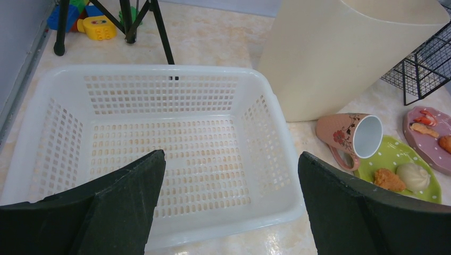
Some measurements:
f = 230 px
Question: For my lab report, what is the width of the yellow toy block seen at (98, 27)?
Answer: 4.9 centimetres.

